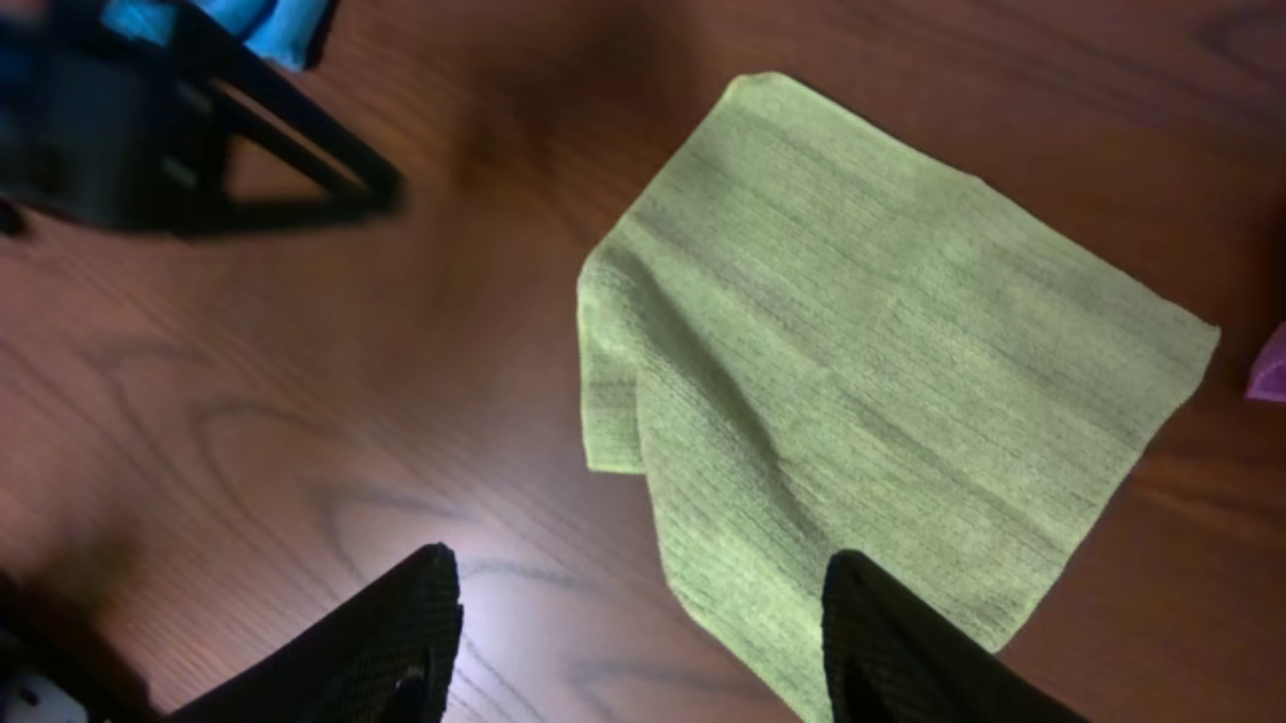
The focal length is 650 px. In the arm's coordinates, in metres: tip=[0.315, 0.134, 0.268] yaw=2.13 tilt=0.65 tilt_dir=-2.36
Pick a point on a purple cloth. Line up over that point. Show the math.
Purple cloth: at (1266, 390)
Where the gripper would land: (720, 523)
Offset right in the image: about 0.274 m
Offset up in the image: about 0.066 m
Image right, in the arm's axes = (cos(yaw), sin(yaw)) = (cos(2.13), sin(2.13)) = (-0.531, 0.848)
Image up, in the arm's axes = (-sin(yaw), cos(yaw)) = (-0.848, -0.531)
Move = offset right * image right + offset up * image up = 0.274 * (-0.531, 0.848) + 0.066 * (-0.848, -0.531) = (-0.201, 0.197) m
Goal = tip + move = (0.315, 0.134) + (-0.201, 0.197) = (0.114, 0.331) m
Distance to move = sqrt((-0.201)^2 + 0.197^2) = 0.281 m
Lined up to begin with (within 0.02 m)? 0.281 >= 0.02, so no
